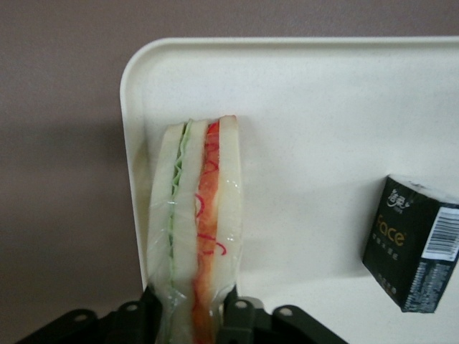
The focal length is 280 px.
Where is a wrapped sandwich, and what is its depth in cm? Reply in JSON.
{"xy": [194, 229], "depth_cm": 12.8}
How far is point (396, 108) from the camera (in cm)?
19.1
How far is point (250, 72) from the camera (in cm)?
18.2
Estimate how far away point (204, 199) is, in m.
0.133
